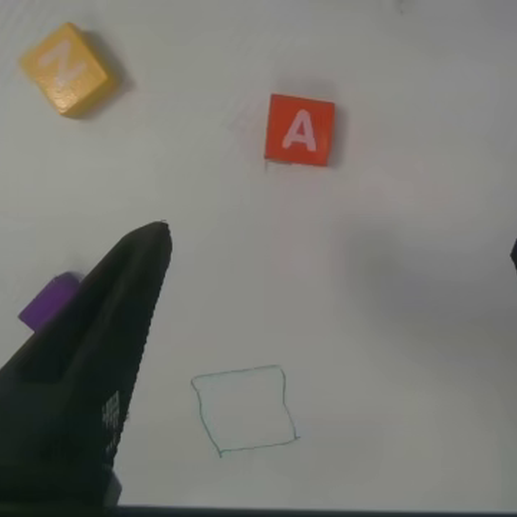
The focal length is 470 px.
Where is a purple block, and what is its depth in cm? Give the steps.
Location: (52, 292)
Edges: (28, 324), (74, 275)
Size in pixels = √((74 − 28)² + (324 − 275)²) = 67 px
Physical size ≈ 3.2 cm
Depth = focal length × physical size / size in pixels = 470 × 3.2 / 67 = 22.4 cm
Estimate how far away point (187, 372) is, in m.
0.254
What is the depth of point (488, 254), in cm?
24.5
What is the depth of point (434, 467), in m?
0.269
